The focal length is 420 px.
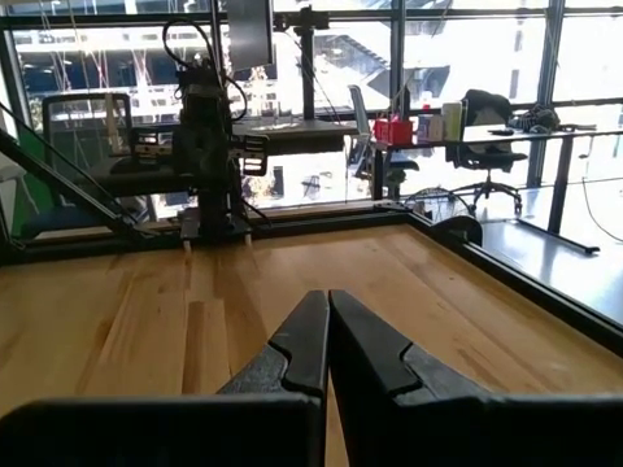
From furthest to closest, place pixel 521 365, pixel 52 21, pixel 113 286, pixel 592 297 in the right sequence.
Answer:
pixel 52 21 → pixel 592 297 → pixel 113 286 → pixel 521 365

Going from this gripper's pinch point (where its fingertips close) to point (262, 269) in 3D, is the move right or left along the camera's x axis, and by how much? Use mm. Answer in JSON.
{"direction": "left", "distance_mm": 79}

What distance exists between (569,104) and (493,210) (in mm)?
1342

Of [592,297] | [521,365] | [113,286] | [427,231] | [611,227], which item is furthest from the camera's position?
[611,227]

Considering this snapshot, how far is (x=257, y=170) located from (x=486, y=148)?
11.617 ft

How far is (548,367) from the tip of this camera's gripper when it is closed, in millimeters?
370

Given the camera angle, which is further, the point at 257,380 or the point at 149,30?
the point at 149,30

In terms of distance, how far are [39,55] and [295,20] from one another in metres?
2.477

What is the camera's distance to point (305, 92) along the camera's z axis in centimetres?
162.6

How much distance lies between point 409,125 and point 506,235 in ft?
4.514

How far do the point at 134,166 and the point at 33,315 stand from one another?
0.703 meters

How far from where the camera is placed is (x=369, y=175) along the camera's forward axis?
9.965 feet

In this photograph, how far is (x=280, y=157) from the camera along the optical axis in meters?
1.186

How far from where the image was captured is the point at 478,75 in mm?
3692

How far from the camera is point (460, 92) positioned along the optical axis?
372.0 centimetres

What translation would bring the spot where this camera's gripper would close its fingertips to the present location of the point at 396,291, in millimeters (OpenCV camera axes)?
(105, 57, 442)

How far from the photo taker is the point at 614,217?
3.513m

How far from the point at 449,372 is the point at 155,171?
3.739 feet

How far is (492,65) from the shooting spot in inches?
145.30

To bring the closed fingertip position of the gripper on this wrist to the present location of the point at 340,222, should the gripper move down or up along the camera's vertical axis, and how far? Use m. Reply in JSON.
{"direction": "up", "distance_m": 0.039}

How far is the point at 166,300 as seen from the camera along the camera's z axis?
0.542 m

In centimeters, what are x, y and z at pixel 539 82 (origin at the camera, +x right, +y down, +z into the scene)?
(204.5, -136.2, 384.5)

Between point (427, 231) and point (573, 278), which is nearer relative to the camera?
point (427, 231)

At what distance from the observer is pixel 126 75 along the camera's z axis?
3045mm

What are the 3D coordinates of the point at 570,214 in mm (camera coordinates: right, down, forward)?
(2137, -156, 3551)

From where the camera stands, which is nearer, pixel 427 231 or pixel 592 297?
pixel 427 231

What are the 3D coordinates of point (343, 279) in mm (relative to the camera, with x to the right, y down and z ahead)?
(44, 64, 590)
